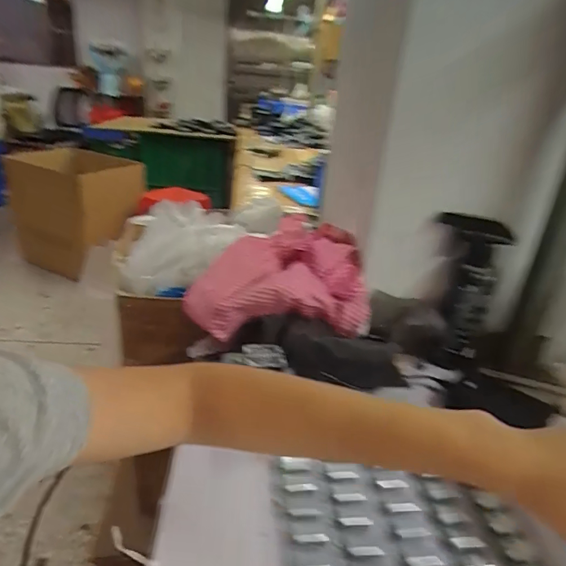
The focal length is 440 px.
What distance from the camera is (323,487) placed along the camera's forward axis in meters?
0.390

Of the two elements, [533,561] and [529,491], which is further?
[533,561]

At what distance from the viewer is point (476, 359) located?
580 mm

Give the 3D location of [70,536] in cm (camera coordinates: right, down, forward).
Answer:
(-52.4, 62.4, 107.5)

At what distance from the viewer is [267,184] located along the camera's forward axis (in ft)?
4.814

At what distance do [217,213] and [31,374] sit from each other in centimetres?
61.3

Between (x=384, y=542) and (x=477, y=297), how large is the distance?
317 mm

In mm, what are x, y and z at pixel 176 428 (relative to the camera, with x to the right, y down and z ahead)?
(-73, 99, 296)

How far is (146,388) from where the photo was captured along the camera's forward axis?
298mm

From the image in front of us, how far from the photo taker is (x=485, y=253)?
0.534 m

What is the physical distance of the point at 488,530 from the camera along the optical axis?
36.7cm

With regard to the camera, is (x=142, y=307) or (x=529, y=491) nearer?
(x=529, y=491)

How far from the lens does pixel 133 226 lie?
0.808 m

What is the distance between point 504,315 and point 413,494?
0.282 meters

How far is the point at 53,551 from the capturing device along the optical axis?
1039 millimetres

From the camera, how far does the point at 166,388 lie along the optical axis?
300mm

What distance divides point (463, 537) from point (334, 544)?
0.359 ft

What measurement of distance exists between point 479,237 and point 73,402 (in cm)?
47.4

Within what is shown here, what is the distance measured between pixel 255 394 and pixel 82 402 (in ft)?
0.352

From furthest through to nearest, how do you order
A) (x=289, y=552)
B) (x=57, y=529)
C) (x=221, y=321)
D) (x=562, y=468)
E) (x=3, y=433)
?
(x=57, y=529)
(x=221, y=321)
(x=289, y=552)
(x=562, y=468)
(x=3, y=433)

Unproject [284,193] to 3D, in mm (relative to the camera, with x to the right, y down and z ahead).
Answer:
(4, -279, 1354)

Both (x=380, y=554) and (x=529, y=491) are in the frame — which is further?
(x=380, y=554)

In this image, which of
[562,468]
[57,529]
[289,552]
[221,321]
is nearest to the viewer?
[562,468]
